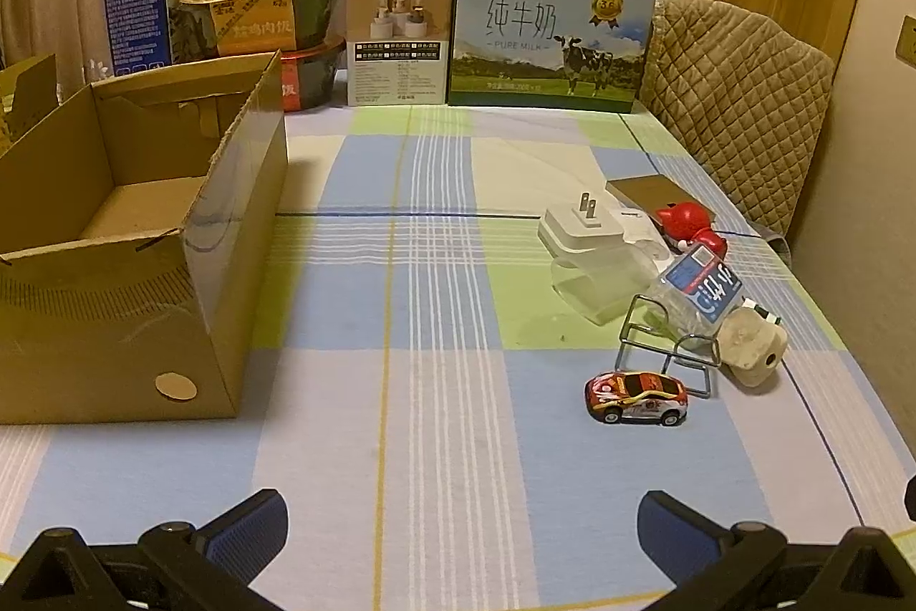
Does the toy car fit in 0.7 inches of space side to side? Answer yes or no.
No
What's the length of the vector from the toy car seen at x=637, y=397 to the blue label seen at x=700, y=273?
5.1 inches
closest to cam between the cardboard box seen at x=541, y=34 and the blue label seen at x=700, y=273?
The blue label
